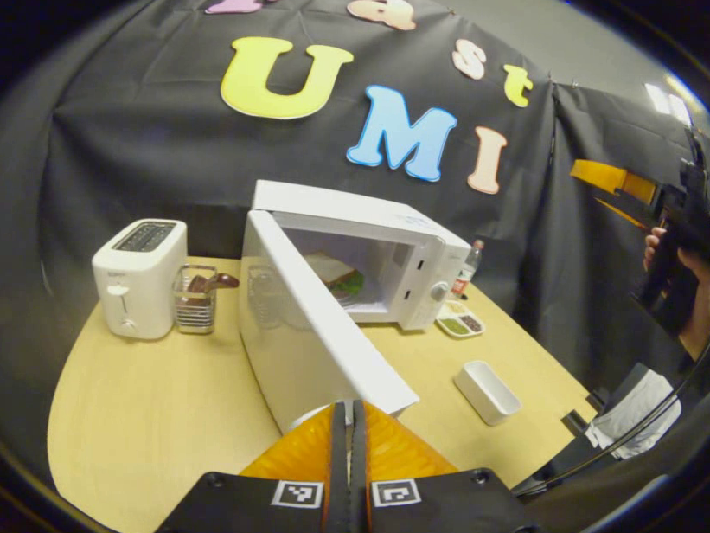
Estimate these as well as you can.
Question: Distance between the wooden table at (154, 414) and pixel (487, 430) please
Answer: About 576 millimetres, straight-line.

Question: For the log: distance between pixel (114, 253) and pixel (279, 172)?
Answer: Looks like 493 millimetres.

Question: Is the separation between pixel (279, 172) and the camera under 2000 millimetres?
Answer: Yes

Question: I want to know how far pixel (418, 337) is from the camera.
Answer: 639 millimetres, roughly.

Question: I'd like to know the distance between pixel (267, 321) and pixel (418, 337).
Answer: They're about 443 millimetres apart.

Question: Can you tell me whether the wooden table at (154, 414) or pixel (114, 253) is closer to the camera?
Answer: The wooden table at (154, 414) is nearer the lens.

